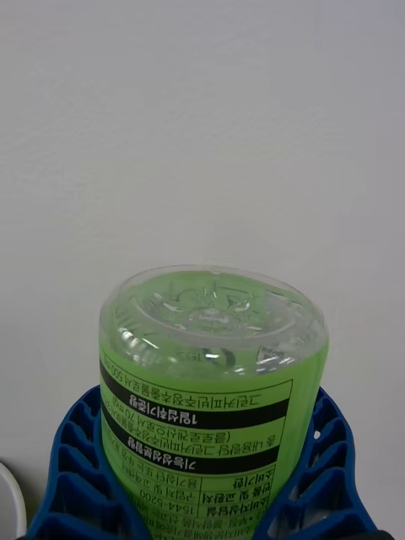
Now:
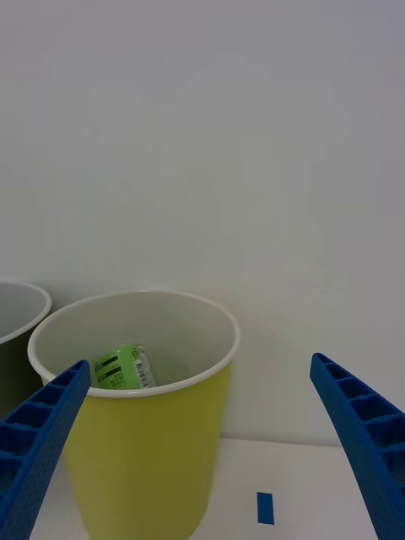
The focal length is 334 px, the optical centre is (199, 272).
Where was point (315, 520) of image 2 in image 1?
out of view
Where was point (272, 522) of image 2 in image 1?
out of view
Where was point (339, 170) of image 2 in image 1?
out of view
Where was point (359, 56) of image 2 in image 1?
out of view
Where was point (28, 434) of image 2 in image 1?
on the gripper
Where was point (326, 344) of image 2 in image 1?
out of view
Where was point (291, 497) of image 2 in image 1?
out of view
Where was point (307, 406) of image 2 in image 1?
out of view
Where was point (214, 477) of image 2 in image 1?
out of view
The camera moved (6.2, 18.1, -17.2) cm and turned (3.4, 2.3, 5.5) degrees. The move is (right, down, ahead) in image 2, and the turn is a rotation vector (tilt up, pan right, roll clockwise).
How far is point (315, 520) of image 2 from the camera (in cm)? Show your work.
Match in image 1: out of view, so can't triangulate
Depth ~ 38.5 cm
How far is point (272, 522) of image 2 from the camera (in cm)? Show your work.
Match in image 1: out of view, so can't triangulate
Depth ~ 38.0 cm
